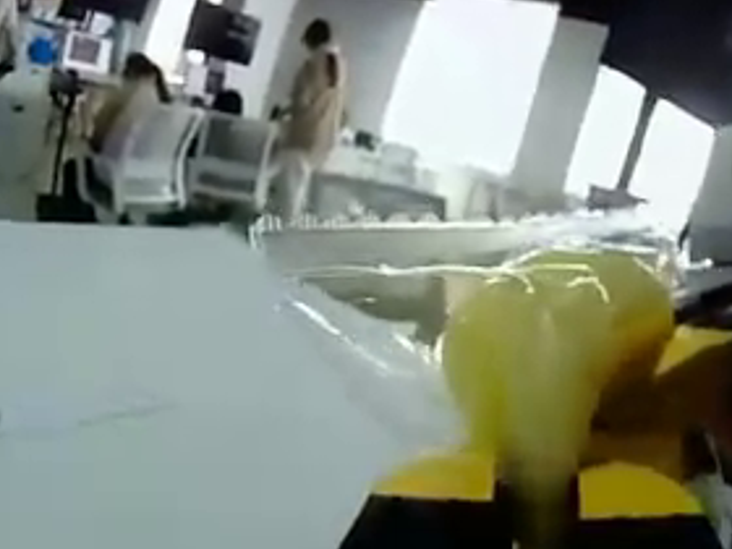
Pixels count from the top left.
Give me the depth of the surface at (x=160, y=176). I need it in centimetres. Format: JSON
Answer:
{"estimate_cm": 257.4}
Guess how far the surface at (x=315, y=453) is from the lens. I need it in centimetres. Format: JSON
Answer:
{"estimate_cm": 56.6}
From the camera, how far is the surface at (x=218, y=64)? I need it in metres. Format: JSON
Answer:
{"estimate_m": 3.355}
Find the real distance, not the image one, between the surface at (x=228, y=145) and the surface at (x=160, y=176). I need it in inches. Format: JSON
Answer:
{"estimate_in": 19.2}
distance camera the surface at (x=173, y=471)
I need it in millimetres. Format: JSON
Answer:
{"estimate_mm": 473}
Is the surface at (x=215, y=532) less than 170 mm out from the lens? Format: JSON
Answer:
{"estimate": false}
